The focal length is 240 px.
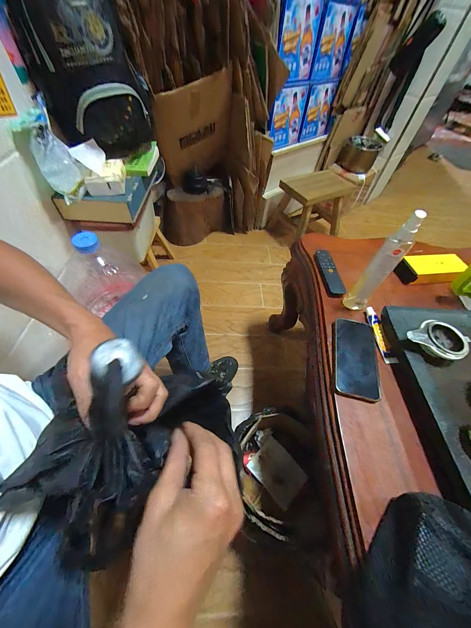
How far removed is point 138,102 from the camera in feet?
2.24

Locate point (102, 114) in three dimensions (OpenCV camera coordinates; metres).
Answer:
(-0.359, -0.538, 0.646)

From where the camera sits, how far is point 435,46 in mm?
1089

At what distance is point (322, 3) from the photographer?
2.908 feet

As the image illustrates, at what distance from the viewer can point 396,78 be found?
1247 millimetres

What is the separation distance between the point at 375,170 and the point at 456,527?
176.8 centimetres

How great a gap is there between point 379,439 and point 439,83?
1.78m

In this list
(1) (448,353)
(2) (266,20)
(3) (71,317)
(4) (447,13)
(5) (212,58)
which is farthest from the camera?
(4) (447,13)

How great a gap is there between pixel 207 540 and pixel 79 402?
173mm

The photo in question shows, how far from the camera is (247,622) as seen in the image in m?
0.54

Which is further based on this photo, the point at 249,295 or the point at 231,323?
the point at 249,295

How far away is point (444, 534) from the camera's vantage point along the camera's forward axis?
0.26 meters

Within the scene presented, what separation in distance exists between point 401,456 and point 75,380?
0.45m

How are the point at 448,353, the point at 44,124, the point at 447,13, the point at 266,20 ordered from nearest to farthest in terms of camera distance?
the point at 448,353 → the point at 44,124 → the point at 266,20 → the point at 447,13

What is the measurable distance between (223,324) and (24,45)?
3.076 feet

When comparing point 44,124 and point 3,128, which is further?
point 44,124

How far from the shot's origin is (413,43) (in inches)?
44.13

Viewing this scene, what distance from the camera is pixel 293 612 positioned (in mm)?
529

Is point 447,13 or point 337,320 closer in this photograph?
point 337,320

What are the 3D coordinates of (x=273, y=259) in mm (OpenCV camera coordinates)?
(214, -306, 1344)

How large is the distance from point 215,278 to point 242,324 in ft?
1.03

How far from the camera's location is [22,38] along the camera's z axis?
57.3cm

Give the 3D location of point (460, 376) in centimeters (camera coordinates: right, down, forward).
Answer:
(37.9, 10.6, 40.3)
